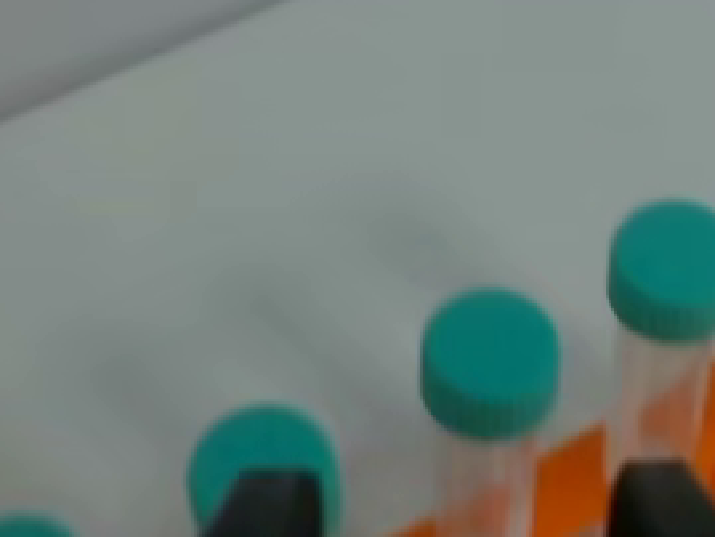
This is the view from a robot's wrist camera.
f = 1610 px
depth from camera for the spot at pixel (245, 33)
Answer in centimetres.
50.0 centimetres
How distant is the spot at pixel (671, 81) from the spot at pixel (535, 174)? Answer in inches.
2.4 inches
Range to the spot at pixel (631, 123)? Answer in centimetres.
47.6 centimetres
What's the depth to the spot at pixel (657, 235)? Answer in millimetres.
267 millimetres
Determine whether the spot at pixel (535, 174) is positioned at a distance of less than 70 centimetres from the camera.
Yes
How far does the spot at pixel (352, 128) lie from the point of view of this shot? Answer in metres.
0.473 metres
